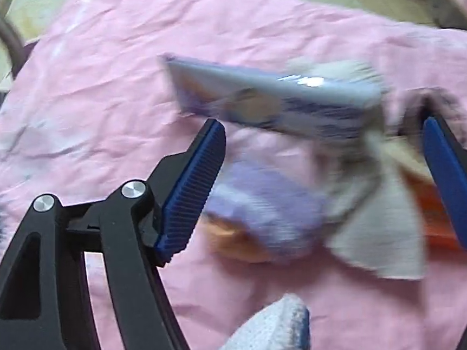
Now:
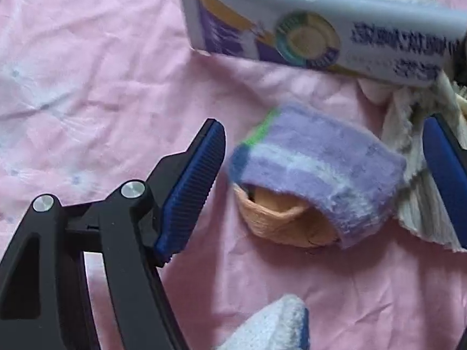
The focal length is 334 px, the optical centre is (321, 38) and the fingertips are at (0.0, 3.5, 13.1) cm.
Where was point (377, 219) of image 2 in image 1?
[306, 244]
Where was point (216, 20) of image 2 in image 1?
[192, 92]
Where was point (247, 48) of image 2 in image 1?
[219, 112]
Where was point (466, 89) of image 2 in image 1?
[397, 140]
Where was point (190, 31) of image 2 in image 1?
[175, 98]
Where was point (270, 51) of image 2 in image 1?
[236, 115]
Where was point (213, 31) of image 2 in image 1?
[193, 99]
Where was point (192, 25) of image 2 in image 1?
[178, 93]
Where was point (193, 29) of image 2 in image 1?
[179, 96]
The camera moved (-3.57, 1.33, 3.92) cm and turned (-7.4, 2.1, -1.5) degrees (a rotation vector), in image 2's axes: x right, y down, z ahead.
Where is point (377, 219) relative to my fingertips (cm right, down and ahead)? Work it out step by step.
Same point in image 1: (306, 244)
Lens distortion: too large to triangulate
Estimated depth ≈ 10.2 cm
Right of the camera ≈ 1.9 cm
Down from the camera ≈ 6.3 cm
Offset = (right, down, depth) - fingertips = (1.9, 6.3, 10.2) - (0.0, 3.5, 13.1) = (1.9, 2.8, -2.9) cm
If I closed now, would that point be between the fingertips? no
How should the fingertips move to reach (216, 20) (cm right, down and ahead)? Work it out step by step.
Same point in image 1: (192, 92)
Lens distortion: too large to triangulate
Estimated depth ≈ 13.6 cm
Right of the camera = (x - centre x) * depth / focal length = (216 - 321) * 13.6 / 334 = -4.3 cm
Down from the camera = (y - centre y) * depth / focal length = (20 - 38) * 13.6 / 334 = -0.7 cm
Offset = (right, down, depth) - fingertips = (-4.3, -0.7, 13.6) - (0.0, 3.5, 13.1) = (-4.3, -4.2, 0.5) cm
If I closed now, would that point be between the fingertips? no
